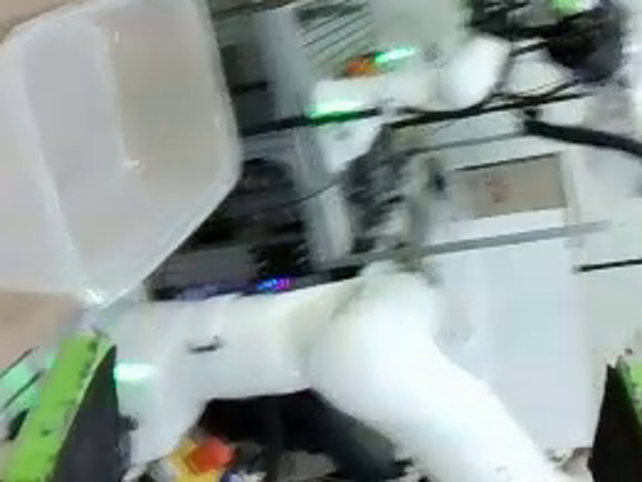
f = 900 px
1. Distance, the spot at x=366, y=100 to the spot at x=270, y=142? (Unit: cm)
26.5 centimeters
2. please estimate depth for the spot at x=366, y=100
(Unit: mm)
2146 millimeters
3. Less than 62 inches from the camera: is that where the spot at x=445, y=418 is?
yes
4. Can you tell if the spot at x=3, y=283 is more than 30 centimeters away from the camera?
yes
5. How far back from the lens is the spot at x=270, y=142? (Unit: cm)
207.2 centimeters
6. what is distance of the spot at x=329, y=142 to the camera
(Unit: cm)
205.4 centimeters
